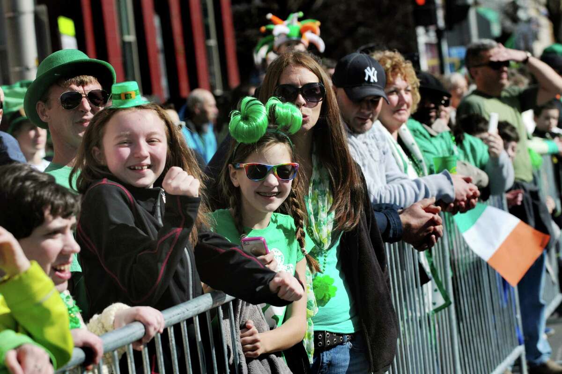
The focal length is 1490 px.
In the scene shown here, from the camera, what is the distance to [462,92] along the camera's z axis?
18773mm

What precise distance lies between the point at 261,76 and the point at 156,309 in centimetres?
799

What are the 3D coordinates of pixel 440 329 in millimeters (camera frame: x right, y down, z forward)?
(933, 831, 8750)

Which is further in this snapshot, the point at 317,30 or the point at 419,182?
the point at 317,30

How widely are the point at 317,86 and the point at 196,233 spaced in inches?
69.2

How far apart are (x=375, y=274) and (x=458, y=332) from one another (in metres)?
2.67

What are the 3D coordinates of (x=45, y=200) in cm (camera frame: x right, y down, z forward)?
(-64, 4, 407)

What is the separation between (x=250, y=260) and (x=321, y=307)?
1.46 meters

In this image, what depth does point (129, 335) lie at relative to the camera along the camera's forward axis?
419 centimetres

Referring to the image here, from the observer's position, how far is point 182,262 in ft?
16.7

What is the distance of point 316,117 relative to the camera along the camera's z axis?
23.0 feet

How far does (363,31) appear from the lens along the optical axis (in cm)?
5763

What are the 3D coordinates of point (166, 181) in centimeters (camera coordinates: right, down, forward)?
(-38, -2, 494)

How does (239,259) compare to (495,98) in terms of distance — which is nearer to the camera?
(239,259)

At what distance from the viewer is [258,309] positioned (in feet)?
19.3

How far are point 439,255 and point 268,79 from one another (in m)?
2.40

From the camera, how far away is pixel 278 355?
19.5 ft

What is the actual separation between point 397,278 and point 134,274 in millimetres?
3487

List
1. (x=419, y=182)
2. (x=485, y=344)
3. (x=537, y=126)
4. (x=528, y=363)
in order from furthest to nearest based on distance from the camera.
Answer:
(x=537, y=126), (x=528, y=363), (x=485, y=344), (x=419, y=182)

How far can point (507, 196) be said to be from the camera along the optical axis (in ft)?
40.4

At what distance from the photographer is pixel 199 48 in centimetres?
3679

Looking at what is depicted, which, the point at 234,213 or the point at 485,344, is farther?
the point at 485,344

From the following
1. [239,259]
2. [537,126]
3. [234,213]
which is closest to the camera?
[239,259]
